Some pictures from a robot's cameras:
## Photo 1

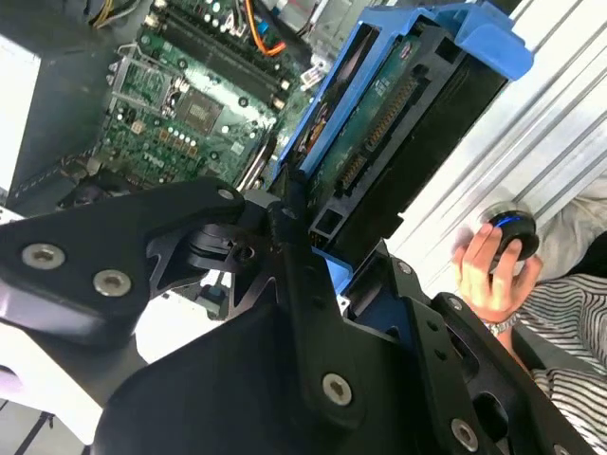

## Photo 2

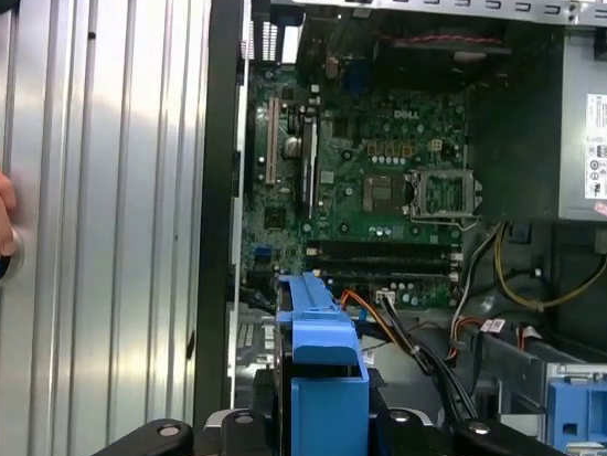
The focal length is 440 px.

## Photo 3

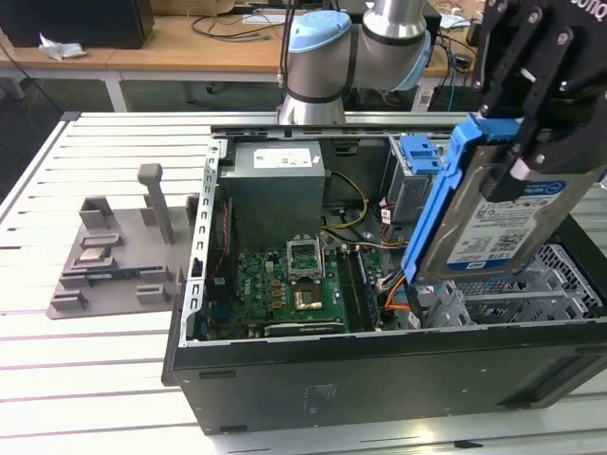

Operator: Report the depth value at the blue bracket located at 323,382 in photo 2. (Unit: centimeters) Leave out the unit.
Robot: 12.0
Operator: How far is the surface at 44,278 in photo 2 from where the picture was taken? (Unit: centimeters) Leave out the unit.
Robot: 44.4
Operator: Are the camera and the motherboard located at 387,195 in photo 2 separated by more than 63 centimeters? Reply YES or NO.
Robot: NO
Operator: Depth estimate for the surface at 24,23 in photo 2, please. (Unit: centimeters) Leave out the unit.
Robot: 44.2
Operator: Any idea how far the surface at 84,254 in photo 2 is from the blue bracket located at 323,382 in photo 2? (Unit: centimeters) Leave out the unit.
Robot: 40.4
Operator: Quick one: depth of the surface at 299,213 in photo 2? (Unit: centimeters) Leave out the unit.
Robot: 44.9
